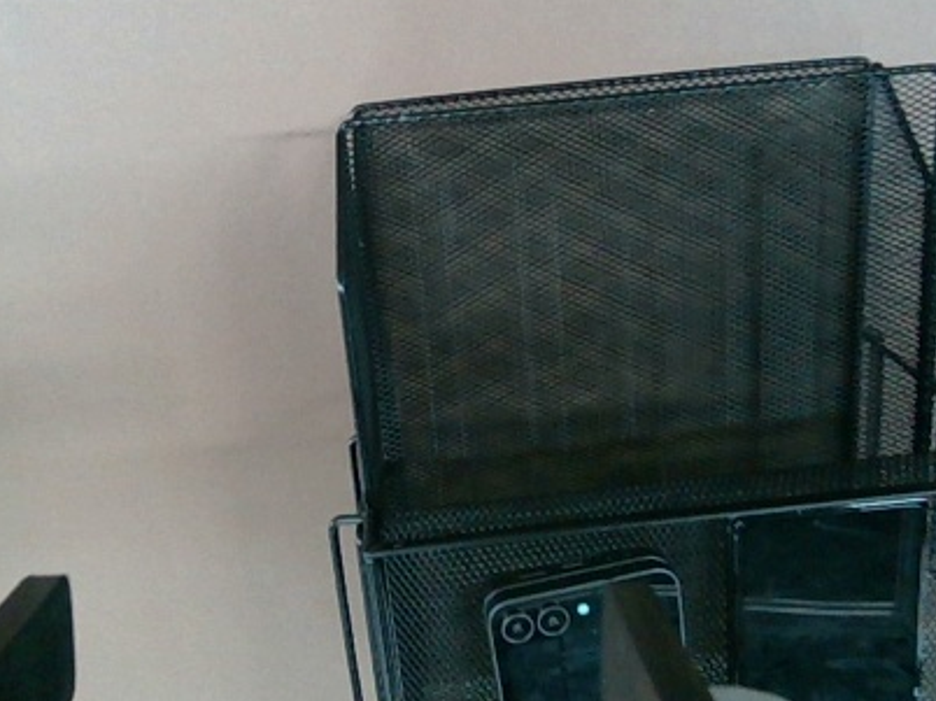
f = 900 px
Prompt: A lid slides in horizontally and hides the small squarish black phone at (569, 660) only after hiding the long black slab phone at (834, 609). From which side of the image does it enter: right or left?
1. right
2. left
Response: 1

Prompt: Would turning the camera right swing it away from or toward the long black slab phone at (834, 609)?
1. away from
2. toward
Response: 2

